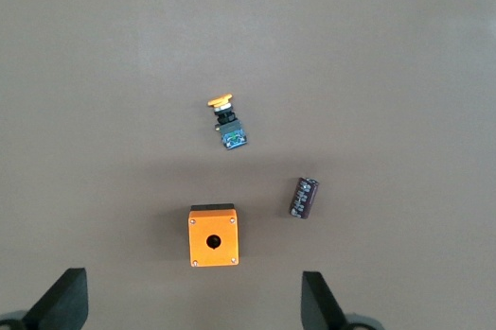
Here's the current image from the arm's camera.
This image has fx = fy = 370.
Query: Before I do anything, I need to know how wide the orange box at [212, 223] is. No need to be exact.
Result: About 0.07m
